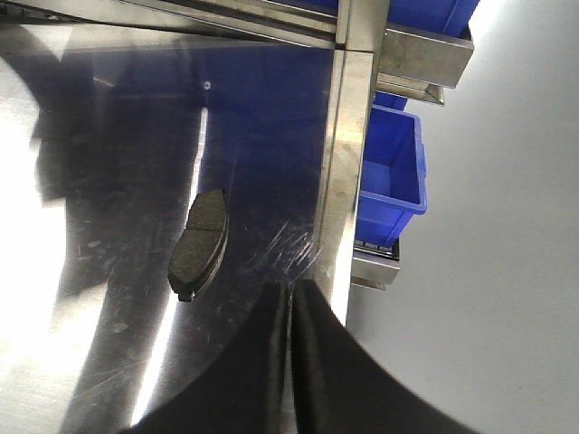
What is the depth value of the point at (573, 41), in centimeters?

228.9 centimeters

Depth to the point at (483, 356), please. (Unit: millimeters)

1139 millimeters

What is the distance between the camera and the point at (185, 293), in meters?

0.345 meters

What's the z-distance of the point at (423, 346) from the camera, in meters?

1.156 meters

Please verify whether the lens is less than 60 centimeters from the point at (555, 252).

no

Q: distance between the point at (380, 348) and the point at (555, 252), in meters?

0.648 meters

